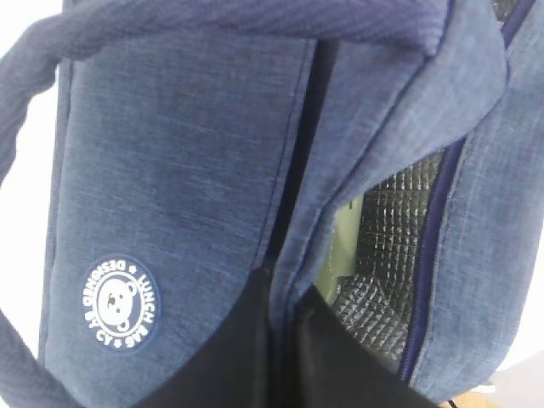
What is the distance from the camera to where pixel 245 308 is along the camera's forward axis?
0.095 m

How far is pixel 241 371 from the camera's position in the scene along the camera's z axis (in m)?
0.071

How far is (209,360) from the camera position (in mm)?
75

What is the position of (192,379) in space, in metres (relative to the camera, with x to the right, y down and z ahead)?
(-0.013, 0.030, 0.067)

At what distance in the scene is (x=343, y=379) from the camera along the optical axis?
0.068 m

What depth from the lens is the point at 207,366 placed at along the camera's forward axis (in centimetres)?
7.2

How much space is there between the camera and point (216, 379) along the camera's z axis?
6.8 cm

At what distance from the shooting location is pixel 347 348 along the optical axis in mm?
80

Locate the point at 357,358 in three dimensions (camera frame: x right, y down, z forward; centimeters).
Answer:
(1.5, 3.0, 7.6)

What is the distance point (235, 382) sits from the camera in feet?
0.220

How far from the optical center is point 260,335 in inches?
3.24

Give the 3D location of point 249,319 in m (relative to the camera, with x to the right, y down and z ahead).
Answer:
(-0.005, 0.027, 0.088)
